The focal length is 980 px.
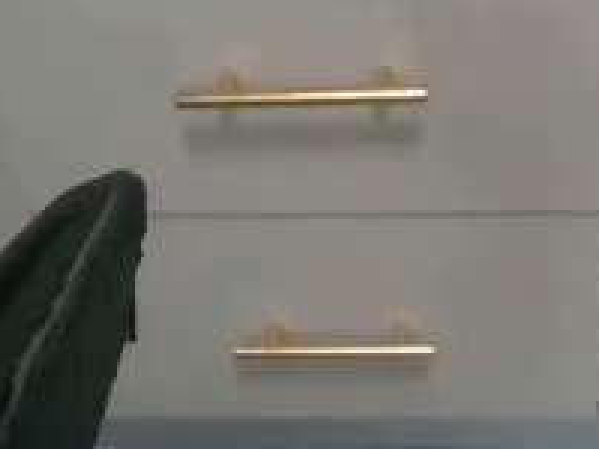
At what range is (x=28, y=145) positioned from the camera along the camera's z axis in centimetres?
68.2

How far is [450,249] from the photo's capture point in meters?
0.698

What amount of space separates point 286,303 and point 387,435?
0.696ft

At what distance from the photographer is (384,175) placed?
25.90 inches

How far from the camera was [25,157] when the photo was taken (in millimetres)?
691

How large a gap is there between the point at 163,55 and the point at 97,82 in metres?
0.049

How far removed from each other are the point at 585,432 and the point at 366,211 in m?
0.345

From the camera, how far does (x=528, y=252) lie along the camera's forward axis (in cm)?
69.1

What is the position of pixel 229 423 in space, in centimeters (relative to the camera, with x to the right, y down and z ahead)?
(-6.2, 18.5, 93.9)

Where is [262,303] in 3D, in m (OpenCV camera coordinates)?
(-0.026, 0.060, 0.764)

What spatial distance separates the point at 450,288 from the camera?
728 mm

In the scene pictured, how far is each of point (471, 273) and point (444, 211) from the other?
66 millimetres

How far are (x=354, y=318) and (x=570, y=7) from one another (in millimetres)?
310

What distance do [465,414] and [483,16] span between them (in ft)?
1.312

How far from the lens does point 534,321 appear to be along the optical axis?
0.742 m

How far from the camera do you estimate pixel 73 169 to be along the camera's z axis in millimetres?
689

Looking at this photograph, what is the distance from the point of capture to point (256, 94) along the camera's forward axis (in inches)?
24.01

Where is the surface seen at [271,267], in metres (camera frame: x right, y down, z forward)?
(-0.018, 0.032, 0.736)
